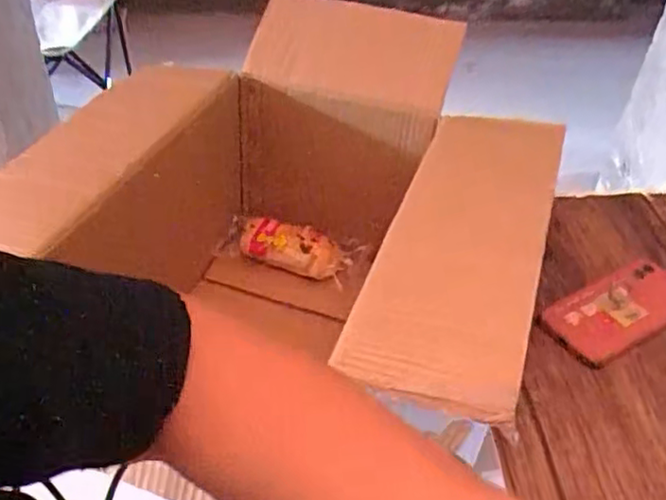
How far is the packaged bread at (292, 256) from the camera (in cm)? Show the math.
Endpoints: (229, 228), (355, 263)
Physical size: about 17.9 cm
Apparent size = sqrt((355 - 229)^2 + (263 - 228)^2) = 131 px
Focal length: about 640 px
Distance = focal length * physical size / apparent size = 640 * 17.9 / 131 = 87.5 cm
